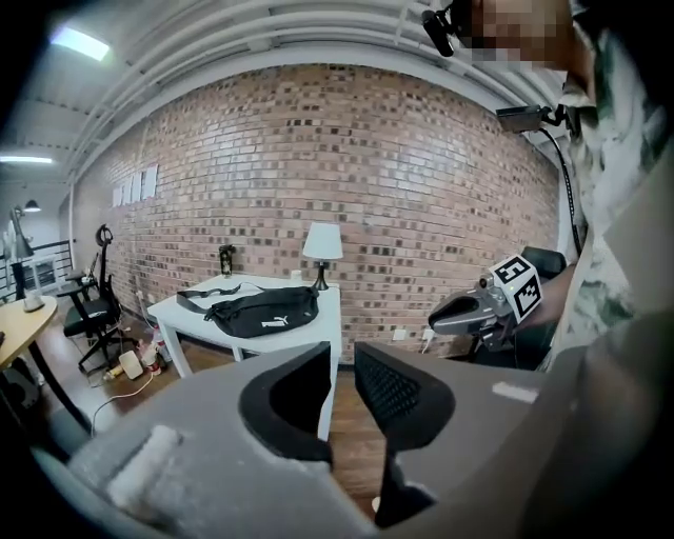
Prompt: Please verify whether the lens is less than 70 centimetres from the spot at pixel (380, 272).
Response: No.

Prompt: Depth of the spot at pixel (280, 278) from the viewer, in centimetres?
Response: About 99.0 centimetres.

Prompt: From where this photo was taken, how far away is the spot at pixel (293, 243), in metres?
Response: About 0.944 metres.

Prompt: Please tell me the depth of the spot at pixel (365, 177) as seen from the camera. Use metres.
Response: About 0.863 metres.

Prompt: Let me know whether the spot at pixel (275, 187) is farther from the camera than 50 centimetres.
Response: Yes.

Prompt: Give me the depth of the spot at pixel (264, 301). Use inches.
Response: About 20.9 inches.

